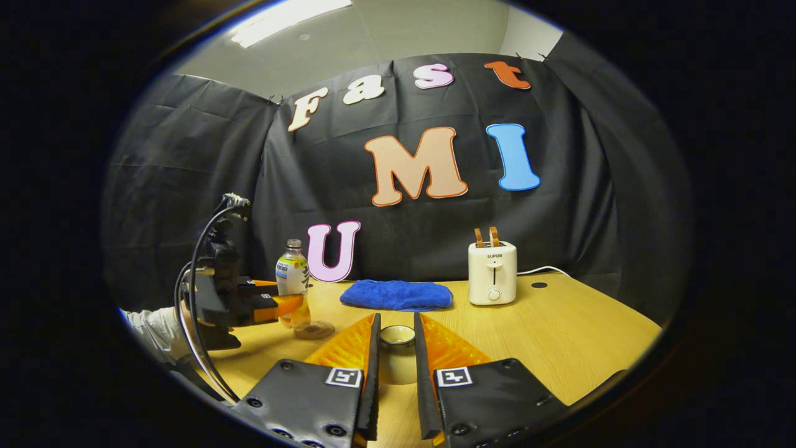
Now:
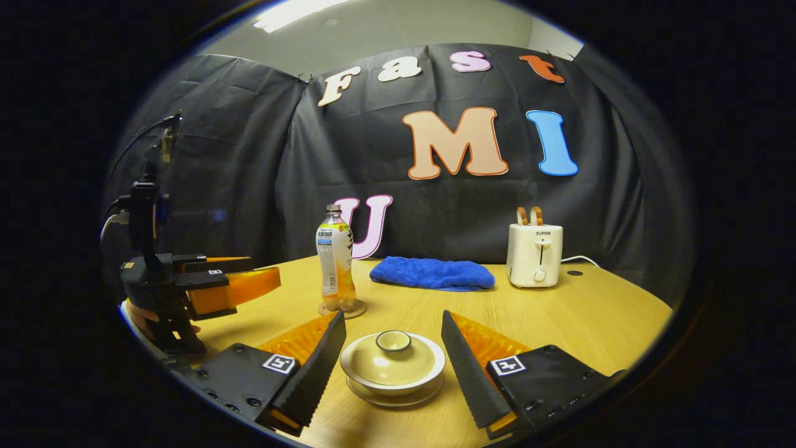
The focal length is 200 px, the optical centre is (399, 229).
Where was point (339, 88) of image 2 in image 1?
[307, 112]
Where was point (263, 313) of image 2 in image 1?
[252, 337]
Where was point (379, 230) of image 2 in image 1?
[350, 255]
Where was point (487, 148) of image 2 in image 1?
[446, 170]
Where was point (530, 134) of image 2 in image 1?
[490, 150]
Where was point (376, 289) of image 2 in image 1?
[345, 311]
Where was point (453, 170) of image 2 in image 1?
[413, 195]
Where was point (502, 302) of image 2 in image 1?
[455, 321]
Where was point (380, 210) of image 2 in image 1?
[349, 235]
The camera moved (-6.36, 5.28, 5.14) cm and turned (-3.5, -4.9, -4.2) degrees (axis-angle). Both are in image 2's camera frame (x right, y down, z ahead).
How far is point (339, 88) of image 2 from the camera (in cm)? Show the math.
Same point in image 1: (307, 112)
Lens distortion: too large to triangulate
Depth ≈ 88.4 cm
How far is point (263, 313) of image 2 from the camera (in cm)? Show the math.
Same point in image 1: (252, 337)
Lens distortion: too large to triangulate
Depth ≈ 27.7 cm
